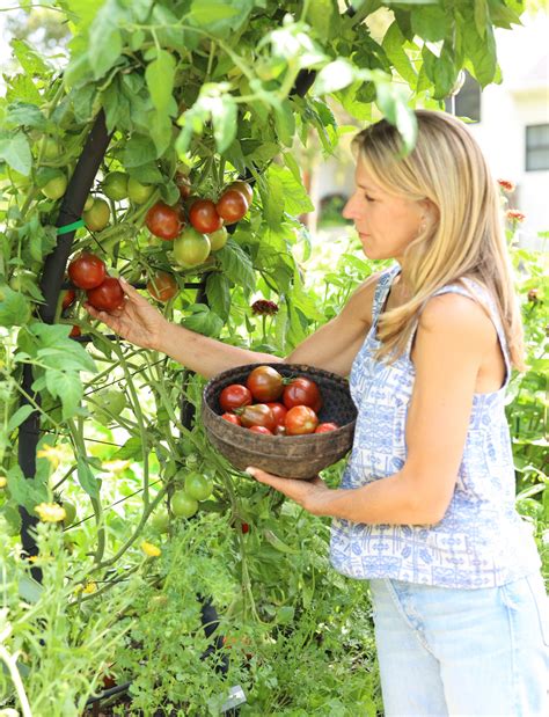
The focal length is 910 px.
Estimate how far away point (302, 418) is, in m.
1.544
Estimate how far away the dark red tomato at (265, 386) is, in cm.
165.1
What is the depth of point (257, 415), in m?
1.556
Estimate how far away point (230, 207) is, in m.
1.659
